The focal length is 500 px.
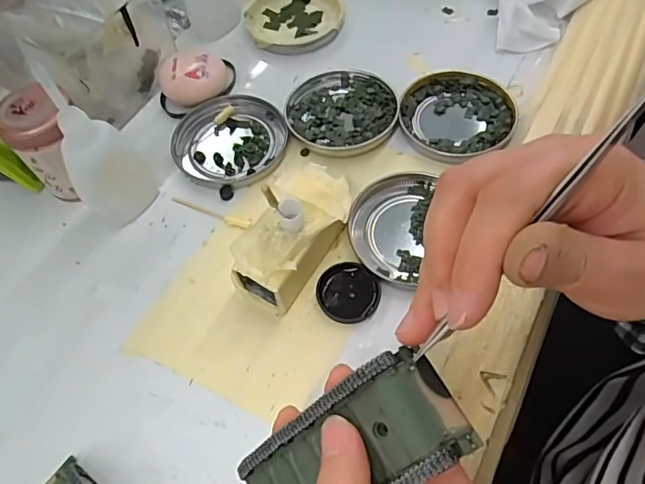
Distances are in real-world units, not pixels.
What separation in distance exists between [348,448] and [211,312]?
13.8cm

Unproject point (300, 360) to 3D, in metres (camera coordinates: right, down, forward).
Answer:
(-0.012, 0.065, 0.271)

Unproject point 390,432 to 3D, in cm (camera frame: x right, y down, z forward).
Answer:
(2.4, 6.8, 17.7)

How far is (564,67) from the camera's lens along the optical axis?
0.36m

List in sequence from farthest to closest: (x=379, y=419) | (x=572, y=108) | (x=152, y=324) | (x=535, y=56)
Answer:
1. (x=535, y=56)
2. (x=572, y=108)
3. (x=152, y=324)
4. (x=379, y=419)

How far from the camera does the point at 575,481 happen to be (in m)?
0.32

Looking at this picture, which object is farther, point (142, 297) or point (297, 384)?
point (142, 297)

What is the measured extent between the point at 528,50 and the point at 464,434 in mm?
319

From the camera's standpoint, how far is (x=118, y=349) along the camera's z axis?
10.99 inches

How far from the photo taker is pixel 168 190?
33.5 cm

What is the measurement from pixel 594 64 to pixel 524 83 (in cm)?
5.4

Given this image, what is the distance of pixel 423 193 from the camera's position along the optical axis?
12.55 inches

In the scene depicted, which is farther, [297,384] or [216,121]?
[216,121]

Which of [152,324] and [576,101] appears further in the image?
[576,101]

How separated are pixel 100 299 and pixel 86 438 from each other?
0.260ft

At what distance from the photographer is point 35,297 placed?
11.92 inches

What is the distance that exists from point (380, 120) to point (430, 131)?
0.04 m

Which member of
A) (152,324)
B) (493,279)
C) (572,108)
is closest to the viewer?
(493,279)

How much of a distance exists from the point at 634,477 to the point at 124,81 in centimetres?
39.8

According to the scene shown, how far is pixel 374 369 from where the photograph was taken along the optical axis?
0.18 meters

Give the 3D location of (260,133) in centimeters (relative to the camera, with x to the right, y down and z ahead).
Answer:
(-4.4, -7.8, 35.4)

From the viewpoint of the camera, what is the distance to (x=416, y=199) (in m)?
0.32

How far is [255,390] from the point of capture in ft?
0.87
